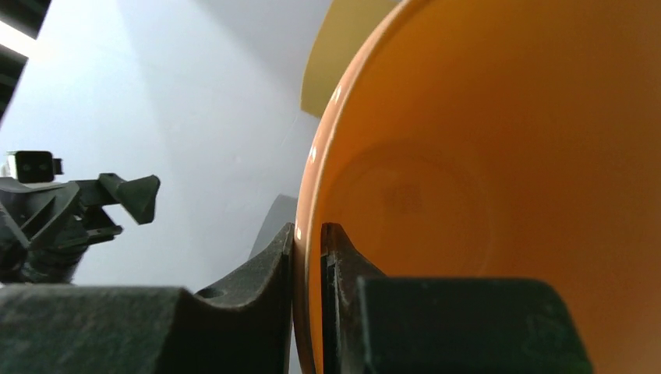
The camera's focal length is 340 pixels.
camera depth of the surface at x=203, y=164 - 618 mm
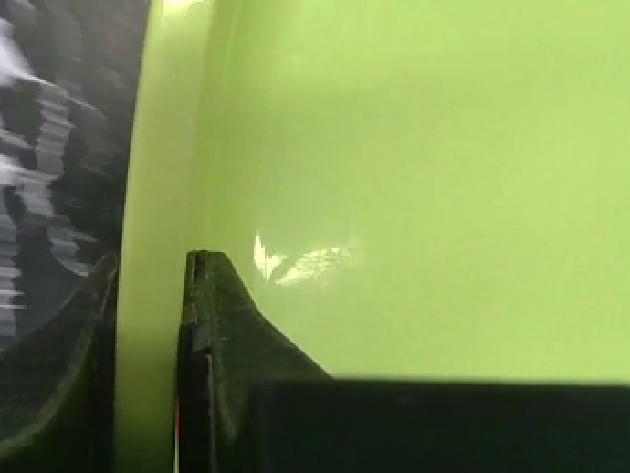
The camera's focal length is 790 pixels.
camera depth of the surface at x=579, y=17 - 176 mm
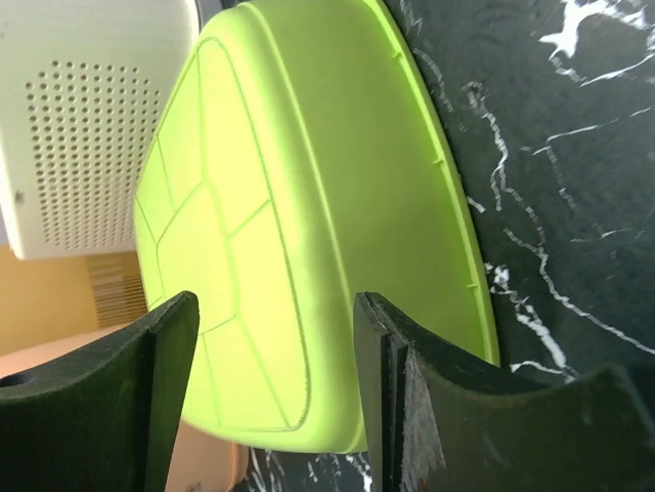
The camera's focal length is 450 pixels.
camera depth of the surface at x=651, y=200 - 148 mm
